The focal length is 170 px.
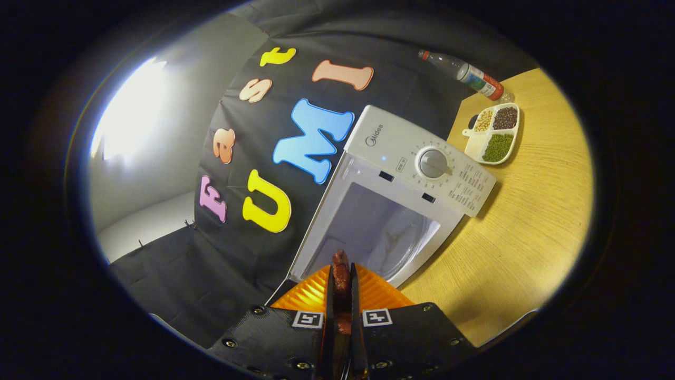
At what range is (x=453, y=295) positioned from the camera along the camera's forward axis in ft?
0.546

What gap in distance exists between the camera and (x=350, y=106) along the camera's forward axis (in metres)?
0.620

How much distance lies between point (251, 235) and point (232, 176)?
1.357 feet

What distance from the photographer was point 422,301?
0.731 feet

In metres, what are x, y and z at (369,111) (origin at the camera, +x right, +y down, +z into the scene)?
(0.035, -0.125, 0.193)

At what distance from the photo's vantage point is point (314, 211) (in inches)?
29.68

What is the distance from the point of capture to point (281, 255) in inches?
33.33

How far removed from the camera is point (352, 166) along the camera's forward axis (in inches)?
9.89

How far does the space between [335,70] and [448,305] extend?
0.969m

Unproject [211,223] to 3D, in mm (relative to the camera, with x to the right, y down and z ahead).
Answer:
(-949, 222, 983)

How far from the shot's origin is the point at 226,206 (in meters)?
0.915

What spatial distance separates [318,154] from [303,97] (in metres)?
0.335

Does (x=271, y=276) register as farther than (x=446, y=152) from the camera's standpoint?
Yes

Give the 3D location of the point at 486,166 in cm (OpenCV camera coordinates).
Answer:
(26.4, -6.4, 23.0)

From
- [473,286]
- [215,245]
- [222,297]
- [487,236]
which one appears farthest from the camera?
[215,245]

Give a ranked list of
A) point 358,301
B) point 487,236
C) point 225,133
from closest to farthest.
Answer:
point 358,301 → point 487,236 → point 225,133

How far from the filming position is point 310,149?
0.706m

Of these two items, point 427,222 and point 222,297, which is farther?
point 222,297

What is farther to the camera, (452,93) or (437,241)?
(452,93)

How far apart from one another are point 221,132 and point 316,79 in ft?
2.334

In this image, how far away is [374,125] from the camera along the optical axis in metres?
0.198

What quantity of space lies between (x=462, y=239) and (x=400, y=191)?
0.144 m

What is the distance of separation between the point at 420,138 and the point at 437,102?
0.542 m
